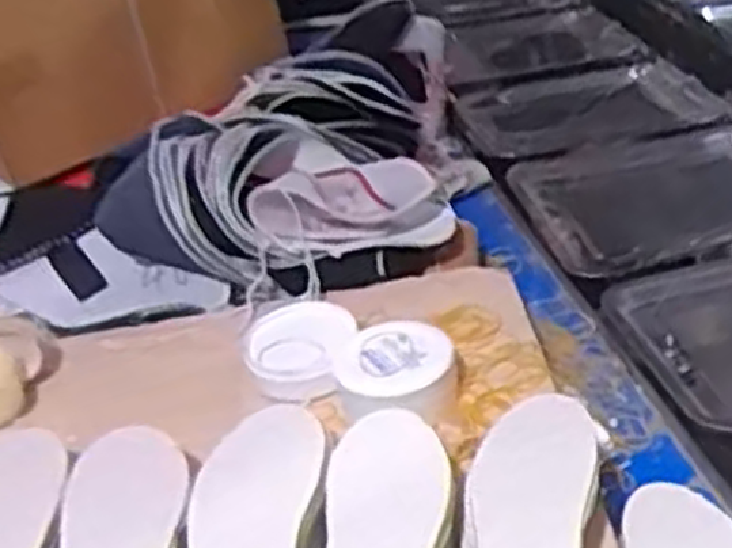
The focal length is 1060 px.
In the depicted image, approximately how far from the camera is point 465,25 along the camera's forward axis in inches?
84.89

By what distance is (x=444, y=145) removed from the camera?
1620 millimetres

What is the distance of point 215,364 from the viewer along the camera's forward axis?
1.065 meters

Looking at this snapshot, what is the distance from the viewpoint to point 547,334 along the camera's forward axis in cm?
115.0

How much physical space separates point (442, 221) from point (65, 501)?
0.513 metres

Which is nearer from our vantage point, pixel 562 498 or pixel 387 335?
pixel 562 498

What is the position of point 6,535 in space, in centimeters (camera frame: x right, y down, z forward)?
(-25.3, 19.0, 82.6)

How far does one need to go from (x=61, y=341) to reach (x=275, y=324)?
0.823ft

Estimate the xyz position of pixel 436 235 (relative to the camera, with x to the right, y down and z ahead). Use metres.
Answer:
(0.079, -0.042, 1.180)

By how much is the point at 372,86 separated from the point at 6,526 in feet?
2.599

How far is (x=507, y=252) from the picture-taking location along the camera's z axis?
1338 millimetres

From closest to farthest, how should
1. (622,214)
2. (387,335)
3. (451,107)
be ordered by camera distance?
1. (387,335)
2. (622,214)
3. (451,107)

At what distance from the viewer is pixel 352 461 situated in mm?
819

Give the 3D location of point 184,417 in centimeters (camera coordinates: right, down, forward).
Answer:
(-16.0, 13.2, 101.7)

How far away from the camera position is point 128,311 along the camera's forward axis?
1178mm

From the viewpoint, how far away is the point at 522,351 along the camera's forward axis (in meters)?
1.007

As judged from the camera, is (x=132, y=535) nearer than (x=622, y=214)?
Yes

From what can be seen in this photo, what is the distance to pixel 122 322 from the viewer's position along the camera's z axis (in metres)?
1.171

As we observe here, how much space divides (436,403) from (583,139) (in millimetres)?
833

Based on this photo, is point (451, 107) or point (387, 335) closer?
point (387, 335)

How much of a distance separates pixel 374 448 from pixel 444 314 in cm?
27.4

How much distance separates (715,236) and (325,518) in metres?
0.645

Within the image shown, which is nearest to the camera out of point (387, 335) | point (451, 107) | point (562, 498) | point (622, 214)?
point (562, 498)
